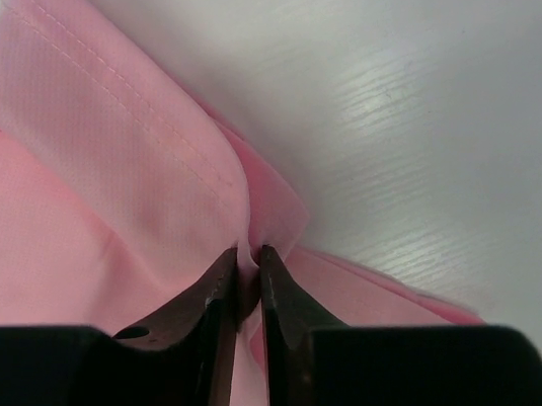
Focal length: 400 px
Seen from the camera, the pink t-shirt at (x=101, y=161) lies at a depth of 0.152m.
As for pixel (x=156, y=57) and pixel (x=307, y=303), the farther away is pixel (x=156, y=57).
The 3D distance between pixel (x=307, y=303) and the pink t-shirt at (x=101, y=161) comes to 0.103m.
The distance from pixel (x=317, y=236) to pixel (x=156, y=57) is 0.095m.
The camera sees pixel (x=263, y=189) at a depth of 0.155m.
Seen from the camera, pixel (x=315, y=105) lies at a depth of 0.154m.
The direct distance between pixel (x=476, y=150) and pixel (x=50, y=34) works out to 0.164m.
